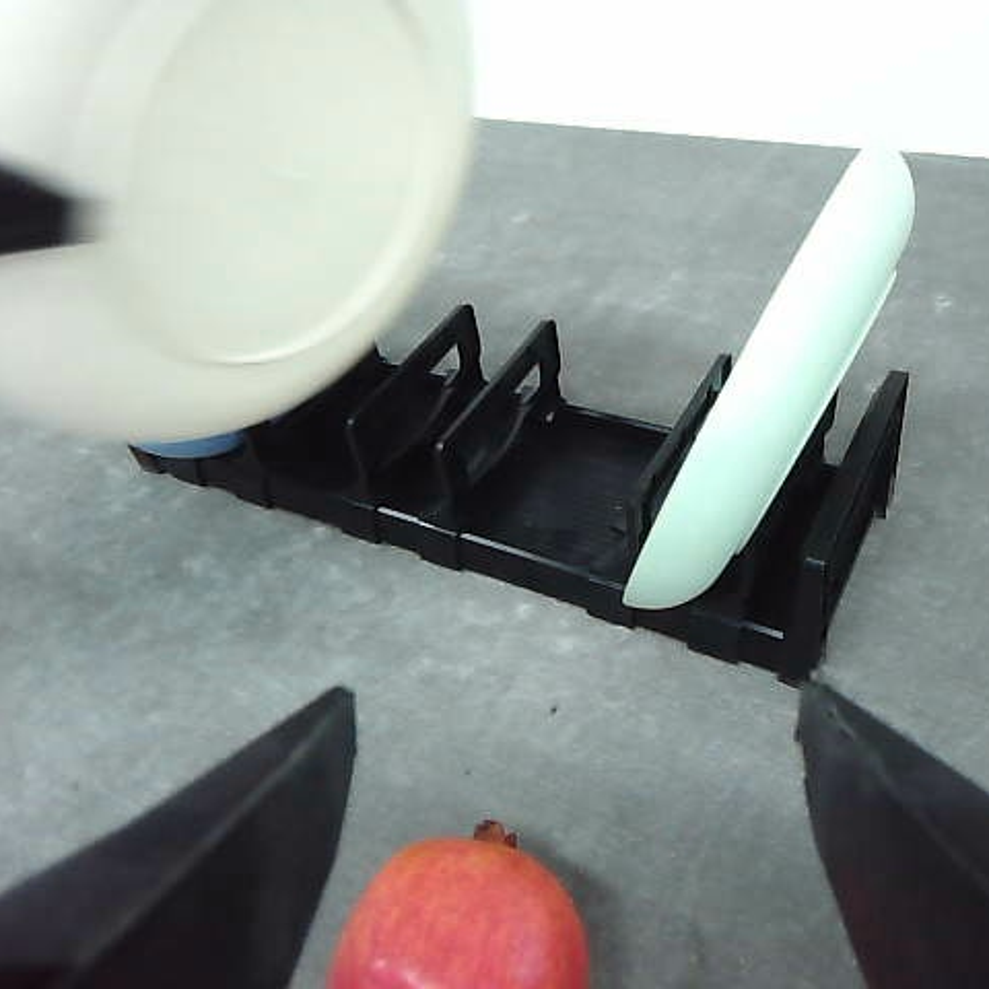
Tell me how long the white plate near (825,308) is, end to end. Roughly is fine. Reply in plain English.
It's 17 centimeters long.
